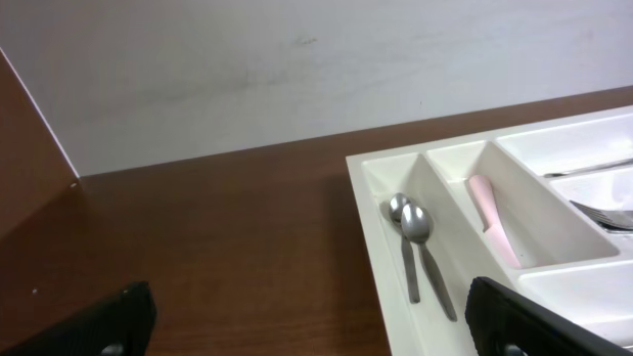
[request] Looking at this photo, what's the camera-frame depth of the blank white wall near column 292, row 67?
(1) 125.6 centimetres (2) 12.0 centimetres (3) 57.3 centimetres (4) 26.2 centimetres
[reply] (3) 57.3 centimetres
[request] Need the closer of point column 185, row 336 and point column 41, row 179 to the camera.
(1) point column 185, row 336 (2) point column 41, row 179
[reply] (1) point column 185, row 336
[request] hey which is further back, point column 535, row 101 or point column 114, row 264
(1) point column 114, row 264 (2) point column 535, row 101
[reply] (2) point column 535, row 101
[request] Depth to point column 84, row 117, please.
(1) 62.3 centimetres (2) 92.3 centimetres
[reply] (1) 62.3 centimetres
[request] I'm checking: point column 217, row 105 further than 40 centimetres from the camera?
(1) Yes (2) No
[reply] (1) Yes
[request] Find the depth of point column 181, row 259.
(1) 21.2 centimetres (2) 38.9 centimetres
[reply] (2) 38.9 centimetres
